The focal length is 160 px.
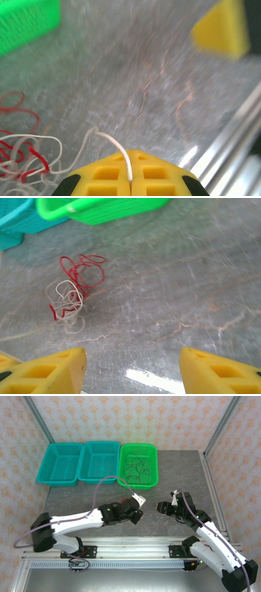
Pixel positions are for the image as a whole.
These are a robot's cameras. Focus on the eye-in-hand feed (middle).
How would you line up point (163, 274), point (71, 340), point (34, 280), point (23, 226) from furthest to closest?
1. point (34, 280)
2. point (23, 226)
3. point (71, 340)
4. point (163, 274)

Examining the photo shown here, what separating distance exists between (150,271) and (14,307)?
476mm

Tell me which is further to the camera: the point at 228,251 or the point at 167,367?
the point at 167,367

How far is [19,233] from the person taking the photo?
1.693ft

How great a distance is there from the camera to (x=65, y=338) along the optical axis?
34.4 centimetres

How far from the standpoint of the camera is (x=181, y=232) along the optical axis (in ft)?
0.77

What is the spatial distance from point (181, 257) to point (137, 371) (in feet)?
0.60

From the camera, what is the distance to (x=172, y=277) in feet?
0.76

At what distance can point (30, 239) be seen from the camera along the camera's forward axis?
0.51 meters

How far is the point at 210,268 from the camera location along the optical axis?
0.675ft

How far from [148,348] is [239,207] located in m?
0.22

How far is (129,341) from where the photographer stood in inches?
10.05

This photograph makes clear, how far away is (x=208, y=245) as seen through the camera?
0.21m

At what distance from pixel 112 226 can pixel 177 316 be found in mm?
214

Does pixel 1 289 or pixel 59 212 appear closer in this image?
pixel 59 212

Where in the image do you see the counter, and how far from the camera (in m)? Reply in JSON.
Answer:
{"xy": [195, 271], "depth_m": 0.215}

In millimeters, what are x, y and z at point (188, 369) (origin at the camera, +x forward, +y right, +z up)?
(81, 29, -38)

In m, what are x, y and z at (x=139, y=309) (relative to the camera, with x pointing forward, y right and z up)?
(0.254, 0.012, -0.023)
